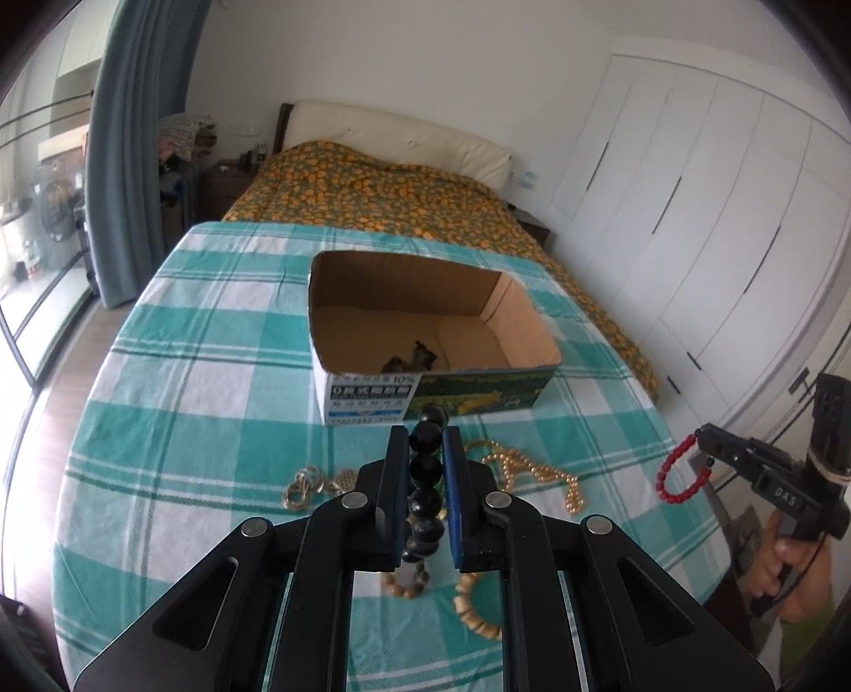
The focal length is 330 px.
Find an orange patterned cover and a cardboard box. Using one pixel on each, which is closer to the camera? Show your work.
Orange patterned cover: pixel (314, 183), depth ≈ 164.9 cm
Cardboard box: pixel (370, 304), depth ≈ 47.5 cm
Compare the depths: 47.5 < 164.9
Answer: cardboard box
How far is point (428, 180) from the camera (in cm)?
200.7
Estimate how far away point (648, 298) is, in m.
1.820
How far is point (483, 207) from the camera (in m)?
2.105
